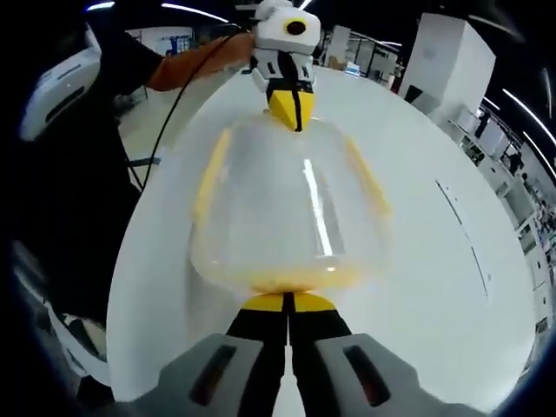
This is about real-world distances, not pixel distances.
distance from pixel x=387, y=346 to pixel x=186, y=129 is roughly 0.498 metres
distance from pixel x=143, y=234 to pixel x=153, y=331 is roughly 0.117 metres
distance from pixel x=366, y=84 to pixel x=145, y=113 is roughly 3.303 metres
Given pixel x=387, y=346 and pixel x=186, y=129, the farther one from the lens is pixel x=186, y=129.
The distance from the camera to pixel x=366, y=84 is 1.005 metres.
Of pixel x=145, y=113 and pixel x=153, y=331, the lower depth value goes to pixel x=153, y=331.
